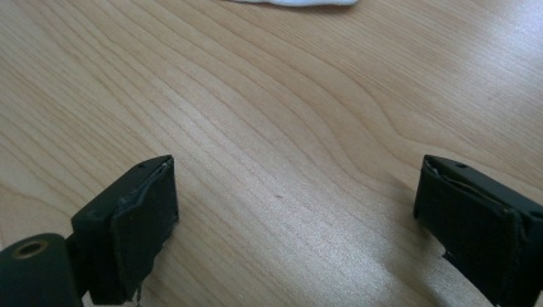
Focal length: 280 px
Question: What is the depth value of the spot at pixel 272,113? Measure in cm. Digits only.
Answer: 12.2

Question: Which lies at a shorter distance from the camera: the spot at pixel 471,114 or the spot at pixel 478,257?
Answer: spot at pixel 478,257

Question: What depth would a depth sensor at the camera report for the spot at pixel 162,104? Measure in cm. Digits only.
Answer: 12.5

Question: the spot at pixel 370,276 or the spot at pixel 484,186 nearer to camera
Answer: spot at pixel 484,186

